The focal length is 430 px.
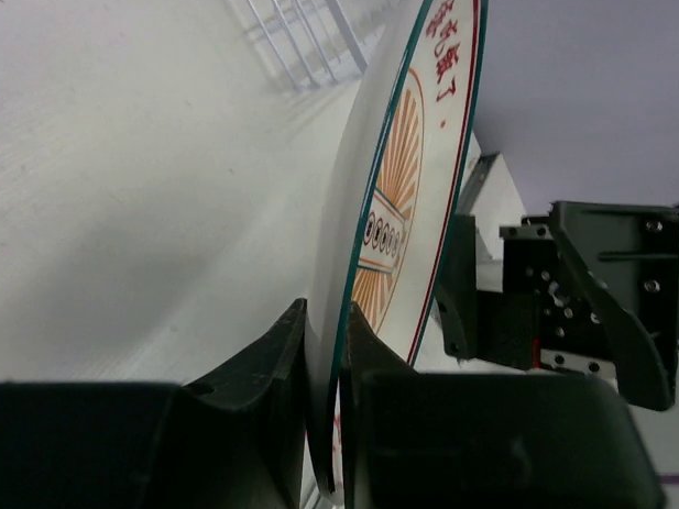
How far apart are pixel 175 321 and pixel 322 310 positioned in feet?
0.869

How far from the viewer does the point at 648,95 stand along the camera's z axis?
2.062ft

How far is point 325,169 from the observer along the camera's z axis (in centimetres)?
46.7

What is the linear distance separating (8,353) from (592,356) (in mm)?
347

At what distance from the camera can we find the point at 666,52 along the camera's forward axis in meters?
0.586

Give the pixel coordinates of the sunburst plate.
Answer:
(398,213)

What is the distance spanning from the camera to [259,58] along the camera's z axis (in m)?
0.414

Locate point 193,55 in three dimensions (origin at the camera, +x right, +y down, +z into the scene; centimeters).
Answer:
(-12.3, -16.8, 36.3)

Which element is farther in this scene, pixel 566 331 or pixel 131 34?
pixel 131 34

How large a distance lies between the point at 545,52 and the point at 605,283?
1.941 ft

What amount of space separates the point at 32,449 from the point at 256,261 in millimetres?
365

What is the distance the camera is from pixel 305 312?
12.8cm

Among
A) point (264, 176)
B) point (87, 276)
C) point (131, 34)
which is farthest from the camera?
point (264, 176)

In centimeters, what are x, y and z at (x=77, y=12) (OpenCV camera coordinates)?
(-18.3, -16.9, 30.0)

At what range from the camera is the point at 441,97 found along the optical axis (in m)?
0.195

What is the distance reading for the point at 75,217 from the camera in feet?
0.940

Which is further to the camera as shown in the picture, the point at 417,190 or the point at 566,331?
the point at 566,331

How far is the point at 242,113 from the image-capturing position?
395 millimetres
